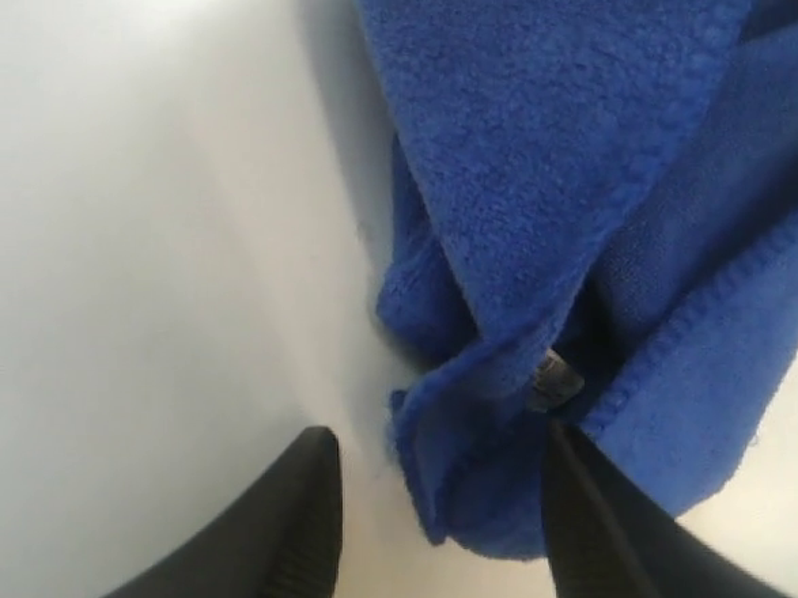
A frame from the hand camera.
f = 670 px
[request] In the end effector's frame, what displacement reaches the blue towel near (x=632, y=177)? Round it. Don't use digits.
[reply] three centimetres right, five centimetres up, zero centimetres back
